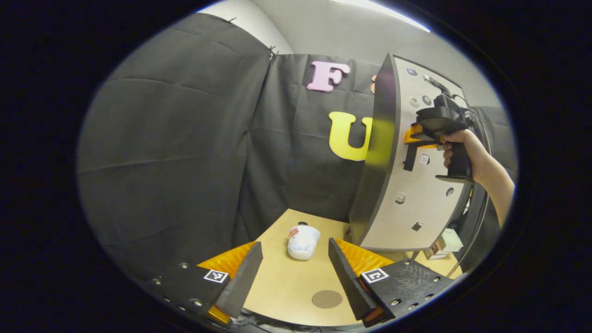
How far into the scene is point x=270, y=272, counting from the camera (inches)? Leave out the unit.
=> 16.4
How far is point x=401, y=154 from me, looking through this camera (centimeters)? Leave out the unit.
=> 34.7
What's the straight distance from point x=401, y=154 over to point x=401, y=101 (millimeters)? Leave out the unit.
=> 185
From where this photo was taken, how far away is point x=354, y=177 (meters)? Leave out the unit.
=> 0.858
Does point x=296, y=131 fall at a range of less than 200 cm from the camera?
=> yes
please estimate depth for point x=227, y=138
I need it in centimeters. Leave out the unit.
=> 78.5
